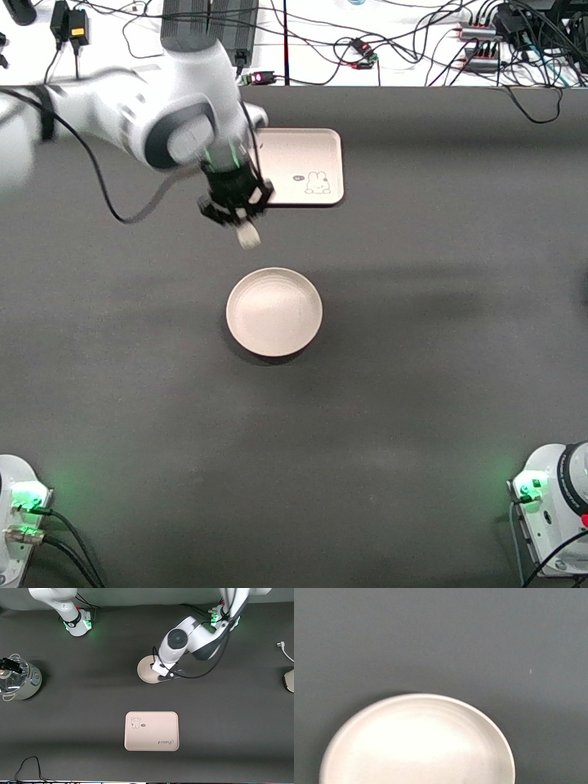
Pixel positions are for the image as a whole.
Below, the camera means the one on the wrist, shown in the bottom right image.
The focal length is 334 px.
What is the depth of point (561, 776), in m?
0.388
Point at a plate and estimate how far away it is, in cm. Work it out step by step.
Position in the image: (416, 758)
Edge pixels: (323, 758), (514, 777)
Apparent span = sqrt((514 - 323)^2 + (777 - 758)^2) = 192 px
Physical span: about 19.8 cm
Depth = focal length * physical span / apparent span = 334 * 19.8 / 192 = 34.4 cm
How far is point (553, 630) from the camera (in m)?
0.332
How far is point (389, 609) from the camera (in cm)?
31.5
